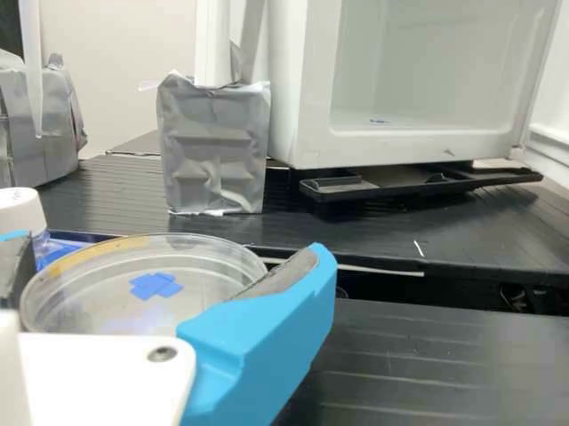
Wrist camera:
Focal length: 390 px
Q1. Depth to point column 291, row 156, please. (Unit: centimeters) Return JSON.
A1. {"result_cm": 36.2}

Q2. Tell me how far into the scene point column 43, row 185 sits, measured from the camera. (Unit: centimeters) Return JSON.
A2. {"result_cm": 41.9}

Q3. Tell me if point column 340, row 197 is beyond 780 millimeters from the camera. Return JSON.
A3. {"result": false}

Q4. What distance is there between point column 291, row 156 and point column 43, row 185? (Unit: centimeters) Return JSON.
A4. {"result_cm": 27.1}

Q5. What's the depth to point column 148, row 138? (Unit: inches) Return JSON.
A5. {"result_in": 28.3}

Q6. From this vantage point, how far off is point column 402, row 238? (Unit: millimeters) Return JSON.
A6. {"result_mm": 323}

